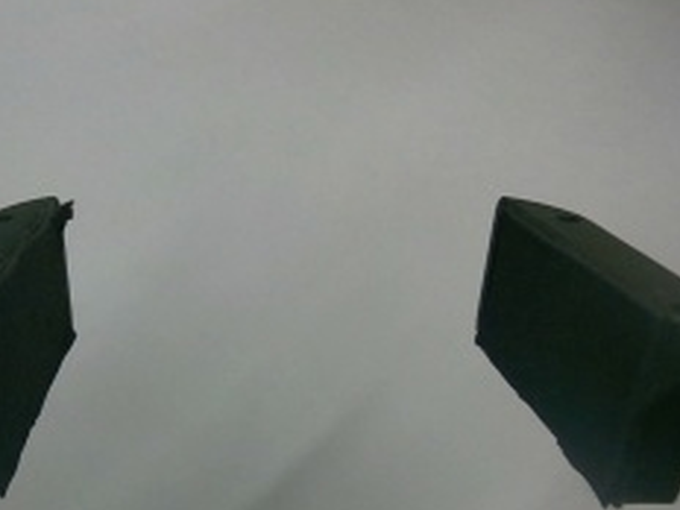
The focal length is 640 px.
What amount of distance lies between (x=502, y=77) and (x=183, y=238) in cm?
14.3

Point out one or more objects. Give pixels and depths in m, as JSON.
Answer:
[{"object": "white tabletop", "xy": [230, 63], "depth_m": 0.242}]

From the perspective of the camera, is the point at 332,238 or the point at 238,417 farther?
the point at 332,238

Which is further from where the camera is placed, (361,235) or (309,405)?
(361,235)

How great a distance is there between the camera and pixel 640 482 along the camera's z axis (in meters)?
0.086

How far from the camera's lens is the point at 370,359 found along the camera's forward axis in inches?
7.06

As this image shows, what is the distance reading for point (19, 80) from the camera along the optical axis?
0.220 m

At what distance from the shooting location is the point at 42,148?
20.4 centimetres

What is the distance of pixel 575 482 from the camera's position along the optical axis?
0.557 feet

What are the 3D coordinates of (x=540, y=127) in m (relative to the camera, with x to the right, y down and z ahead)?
(0.071, -0.046, 0.246)

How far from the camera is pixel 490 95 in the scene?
25.2cm

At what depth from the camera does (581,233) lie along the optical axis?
99 millimetres

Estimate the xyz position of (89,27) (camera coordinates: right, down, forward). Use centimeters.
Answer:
(-9.9, -9.1, 24.2)

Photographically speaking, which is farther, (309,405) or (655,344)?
(309,405)

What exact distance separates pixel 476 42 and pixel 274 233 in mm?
130

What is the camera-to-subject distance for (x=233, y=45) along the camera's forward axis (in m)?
0.248

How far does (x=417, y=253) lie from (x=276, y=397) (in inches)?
2.58

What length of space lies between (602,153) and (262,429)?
0.159 meters
